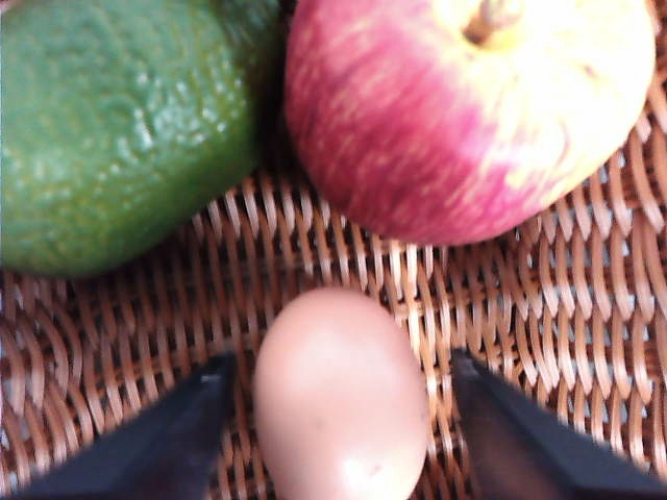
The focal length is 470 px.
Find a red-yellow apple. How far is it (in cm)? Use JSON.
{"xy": [460, 116], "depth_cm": 7.5}
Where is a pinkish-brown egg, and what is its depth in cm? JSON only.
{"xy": [343, 406], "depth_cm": 10.6}
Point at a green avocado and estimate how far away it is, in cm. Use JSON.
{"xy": [114, 124], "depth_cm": 8.4}
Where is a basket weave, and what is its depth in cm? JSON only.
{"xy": [521, 292], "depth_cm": 14.7}
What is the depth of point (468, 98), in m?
0.074
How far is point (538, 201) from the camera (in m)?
0.089
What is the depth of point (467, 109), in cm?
7.5
